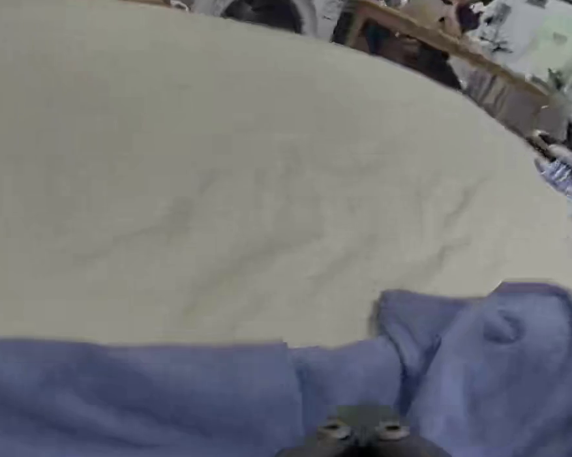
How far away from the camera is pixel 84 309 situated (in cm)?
16.5

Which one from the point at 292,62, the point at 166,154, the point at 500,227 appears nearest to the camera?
the point at 166,154

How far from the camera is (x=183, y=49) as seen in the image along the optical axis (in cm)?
52.6

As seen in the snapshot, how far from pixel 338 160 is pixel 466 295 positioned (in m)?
0.186

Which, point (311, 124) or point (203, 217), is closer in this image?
point (203, 217)

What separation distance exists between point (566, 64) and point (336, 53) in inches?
181.09

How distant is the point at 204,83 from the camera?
42.8 cm

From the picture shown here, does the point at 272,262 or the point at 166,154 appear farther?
the point at 166,154

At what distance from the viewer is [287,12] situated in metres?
1.364

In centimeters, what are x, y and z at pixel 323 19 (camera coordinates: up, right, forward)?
(86.9, 12.2, 138.7)

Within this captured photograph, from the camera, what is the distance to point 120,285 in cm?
18.3

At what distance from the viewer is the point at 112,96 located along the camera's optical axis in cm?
33.4

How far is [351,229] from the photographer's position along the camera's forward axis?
28.2cm

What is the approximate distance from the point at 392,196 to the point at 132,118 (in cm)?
25.3

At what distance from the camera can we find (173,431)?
13.3cm

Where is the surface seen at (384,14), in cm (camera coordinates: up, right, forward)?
(93.3, 38.6, 139.4)

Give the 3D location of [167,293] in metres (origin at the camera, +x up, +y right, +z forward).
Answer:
(-0.033, -0.063, 0.188)

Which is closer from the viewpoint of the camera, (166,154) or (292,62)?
(166,154)

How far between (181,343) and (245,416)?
5.0 centimetres

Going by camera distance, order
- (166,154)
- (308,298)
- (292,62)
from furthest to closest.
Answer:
(292,62)
(166,154)
(308,298)

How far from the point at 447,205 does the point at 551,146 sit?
12.932 ft

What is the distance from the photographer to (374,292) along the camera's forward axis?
0.770 ft

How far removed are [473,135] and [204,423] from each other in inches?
30.29
